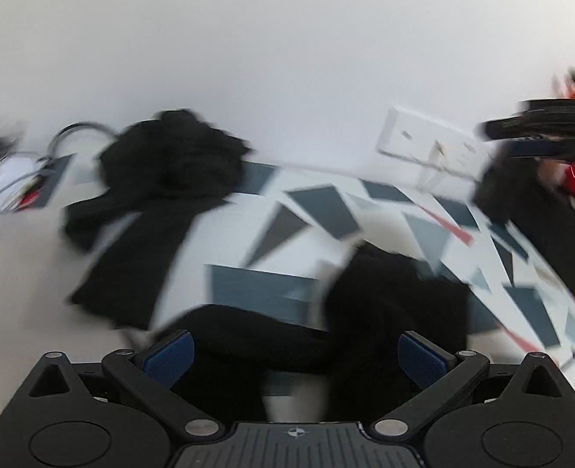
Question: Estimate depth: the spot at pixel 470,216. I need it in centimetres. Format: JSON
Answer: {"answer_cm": 63.4}

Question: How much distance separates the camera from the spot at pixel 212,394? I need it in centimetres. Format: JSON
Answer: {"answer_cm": 21.5}

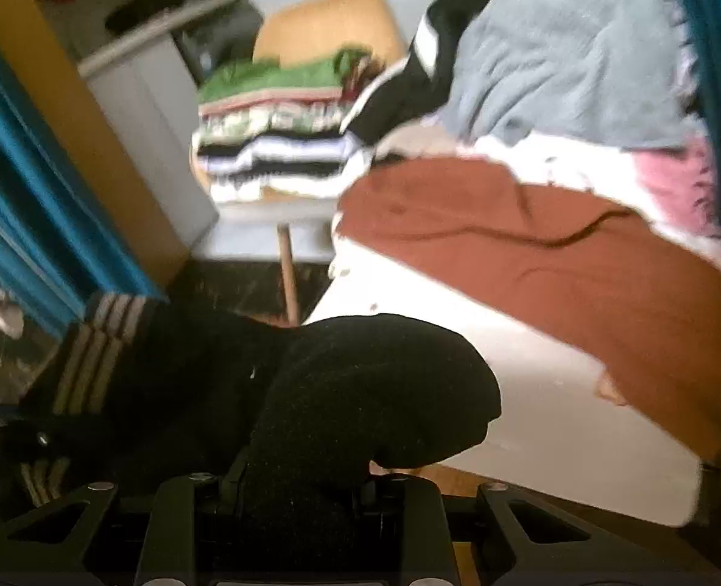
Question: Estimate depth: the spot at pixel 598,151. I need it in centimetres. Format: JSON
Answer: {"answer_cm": 49.0}

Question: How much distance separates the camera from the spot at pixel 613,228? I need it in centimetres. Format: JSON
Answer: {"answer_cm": 47.8}

